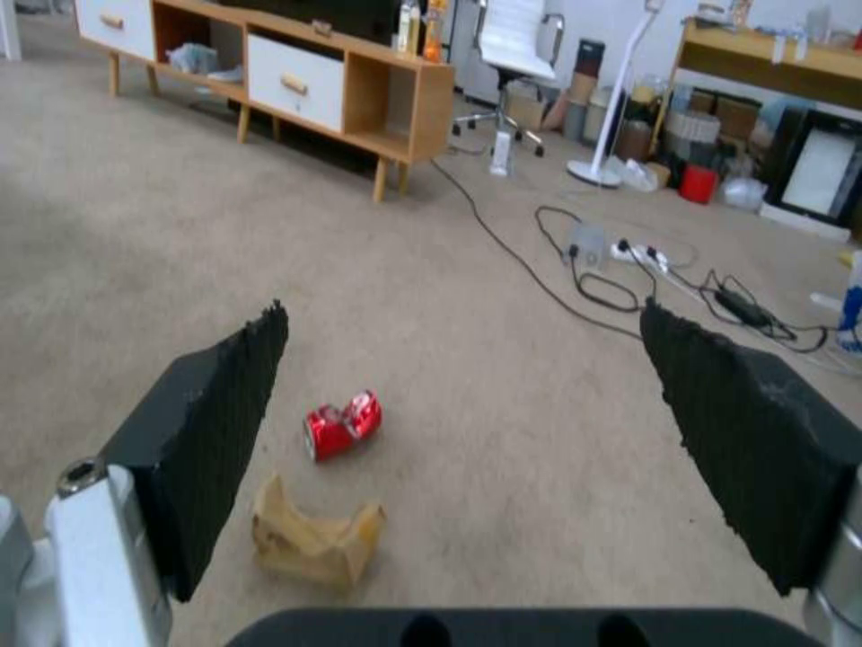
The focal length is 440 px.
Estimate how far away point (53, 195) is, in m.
1.17
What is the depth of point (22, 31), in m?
2.64
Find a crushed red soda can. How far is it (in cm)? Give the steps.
Location: (342, 423)
Endpoints: (306, 439), (381, 409)
Span in pixels = √((381 − 306)² + (439 − 409)²) = 81 px
Real span ≈ 12.7 cm
Distance from the camera = focal length × real span ÷ span in pixels = 440 × 12.7 ÷ 81 = 69.0 cm
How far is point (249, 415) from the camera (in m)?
0.09
